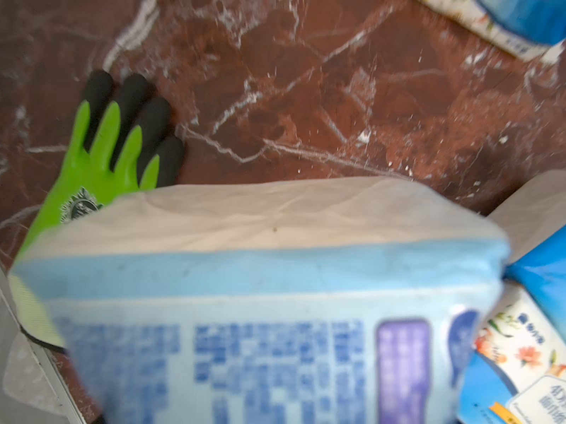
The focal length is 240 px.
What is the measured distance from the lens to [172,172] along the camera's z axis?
0.211 metres

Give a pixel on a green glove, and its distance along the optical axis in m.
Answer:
(105,147), 0.200 m

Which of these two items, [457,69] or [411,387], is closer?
[411,387]

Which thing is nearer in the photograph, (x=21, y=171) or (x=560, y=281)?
(x=560, y=281)

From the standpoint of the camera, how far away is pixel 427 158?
0.216 meters

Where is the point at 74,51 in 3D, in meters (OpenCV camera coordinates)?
(-0.192, -0.139, 0.216)

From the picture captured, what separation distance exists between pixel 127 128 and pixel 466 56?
11.75 inches

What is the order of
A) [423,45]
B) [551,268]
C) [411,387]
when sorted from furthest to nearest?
1. [423,45]
2. [551,268]
3. [411,387]

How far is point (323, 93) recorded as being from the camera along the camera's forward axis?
0.214m

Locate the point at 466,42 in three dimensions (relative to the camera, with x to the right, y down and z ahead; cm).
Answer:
(16.0, -13.8, 20.7)

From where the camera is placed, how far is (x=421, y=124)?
0.702 ft

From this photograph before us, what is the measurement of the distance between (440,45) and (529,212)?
14.8cm

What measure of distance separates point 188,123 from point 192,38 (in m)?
0.070

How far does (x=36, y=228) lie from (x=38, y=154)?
0.067 m

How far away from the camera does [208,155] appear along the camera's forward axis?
0.725 feet

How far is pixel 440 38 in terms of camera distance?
0.208 metres

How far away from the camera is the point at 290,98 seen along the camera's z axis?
0.215 metres

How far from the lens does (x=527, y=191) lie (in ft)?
0.640
